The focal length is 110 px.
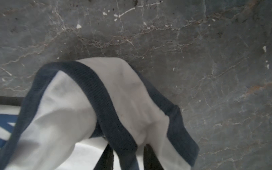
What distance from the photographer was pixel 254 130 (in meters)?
0.178

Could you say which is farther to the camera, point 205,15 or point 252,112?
point 252,112

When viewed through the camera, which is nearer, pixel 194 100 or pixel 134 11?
pixel 134 11

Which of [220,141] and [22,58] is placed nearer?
[22,58]

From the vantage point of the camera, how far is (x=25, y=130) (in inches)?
3.31

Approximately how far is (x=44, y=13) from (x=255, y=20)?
225 mm

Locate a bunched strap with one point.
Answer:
(123, 91)

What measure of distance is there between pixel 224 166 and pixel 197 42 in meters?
0.179

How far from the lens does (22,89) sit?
0.325ft

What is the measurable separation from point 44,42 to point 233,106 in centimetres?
23.2

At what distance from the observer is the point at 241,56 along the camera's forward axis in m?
0.147

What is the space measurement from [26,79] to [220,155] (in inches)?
10.16

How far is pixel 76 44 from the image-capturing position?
0.103 m

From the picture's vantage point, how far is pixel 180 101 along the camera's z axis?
14.0 cm

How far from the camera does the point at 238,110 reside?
0.163 m

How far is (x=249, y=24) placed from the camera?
140 millimetres

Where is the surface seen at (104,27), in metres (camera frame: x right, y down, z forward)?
(-0.030, -0.051, 0.105)

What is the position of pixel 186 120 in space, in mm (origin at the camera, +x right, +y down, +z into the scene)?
(64, 42, 147)
